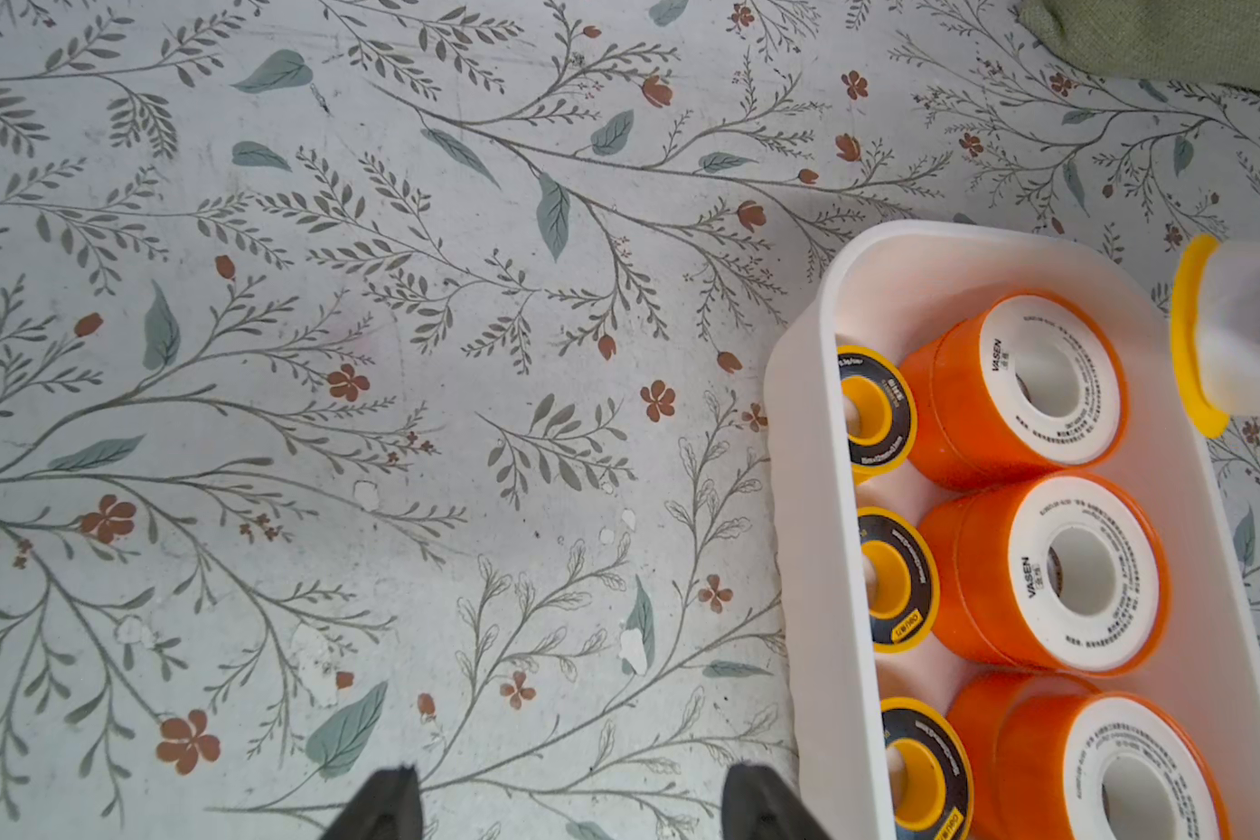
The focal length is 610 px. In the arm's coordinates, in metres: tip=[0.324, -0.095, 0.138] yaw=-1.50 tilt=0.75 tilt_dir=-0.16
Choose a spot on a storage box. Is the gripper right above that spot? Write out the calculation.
Storage box: at (795, 577)
Going straight down, the gripper lands at: (514, 701)
Error right in the image ≈ 0.103 m
Error up in the image ≈ 0.041 m
Image right, in the arm's axes = (cos(yaw), sin(yaw)) = (cos(-1.50), sin(-1.50)) = (0.071, -0.997)
Image up, in the arm's axes = (-sin(yaw), cos(yaw)) = (0.997, 0.071)
Move = error right · image right + error up · image up = 0.103 · (0.071, -0.997) + 0.041 · (0.997, 0.071) = (0.048, -0.100) m
New position = tip + move = (0.324, -0.095) + (0.048, -0.100) = (0.372, -0.195) m
Distance to move = √(0.048² + (-0.100)²) = 0.111 m
Lined up (within 0.02 m)? 0.111 ≥ 0.02, so no
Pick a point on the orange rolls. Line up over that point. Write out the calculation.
Orange rolls: at (1077, 566)
Going straight down, the gripper lands at: (514, 701)
Error right in the image ≈ 0.222 m
Error up in the image ≈ 0.046 m
Image right, in the arm's axes = (cos(yaw), sin(yaw)) = (cos(-1.50), sin(-1.50)) = (0.071, -0.997)
Image up, in the arm's axes = (-sin(yaw), cos(yaw)) = (0.997, 0.071)
Move = error right · image right + error up · image up = 0.222 · (0.071, -0.997) + 0.046 · (0.997, 0.071) = (0.062, -0.218) m
New position = tip + move = (0.324, -0.095) + (0.062, -0.218) = (0.386, -0.313) m
Distance to move = √(0.062² + (-0.218)²) = 0.227 m
Already lined up (within 0.02 m)? 0.227 ≥ 0.02, so no
